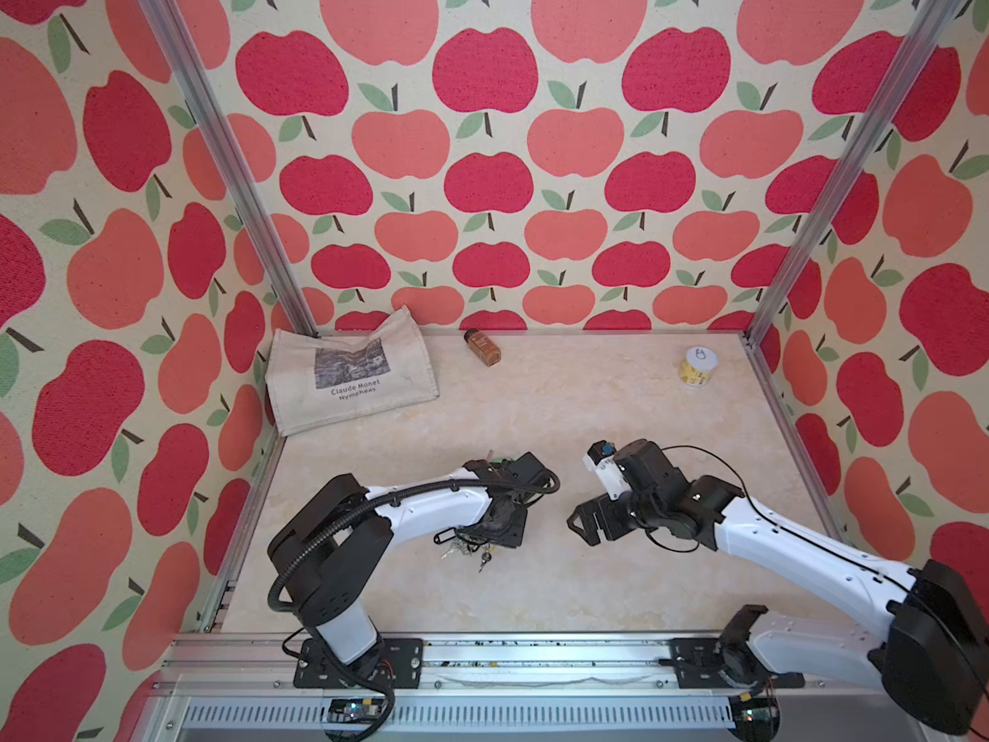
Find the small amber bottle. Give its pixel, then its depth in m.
(482, 345), 1.162 m
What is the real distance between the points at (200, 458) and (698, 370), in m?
1.048
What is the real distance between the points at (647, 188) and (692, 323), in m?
0.421
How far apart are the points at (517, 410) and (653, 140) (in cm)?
62.7
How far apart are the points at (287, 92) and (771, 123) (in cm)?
90.2
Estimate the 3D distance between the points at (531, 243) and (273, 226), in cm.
58.3
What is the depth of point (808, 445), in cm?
106.3
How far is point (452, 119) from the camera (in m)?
0.890
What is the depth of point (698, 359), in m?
1.108
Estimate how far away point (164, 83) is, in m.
0.768
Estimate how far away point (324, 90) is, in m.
0.848
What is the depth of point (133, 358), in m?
0.695
